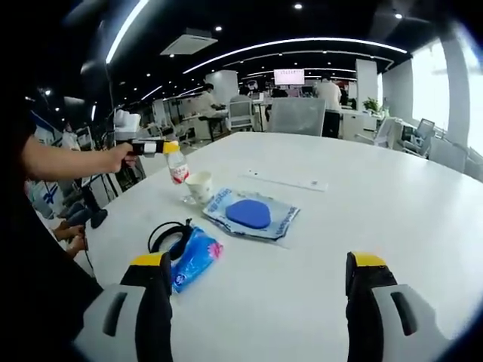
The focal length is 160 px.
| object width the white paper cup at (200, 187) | 60 millimeters. |
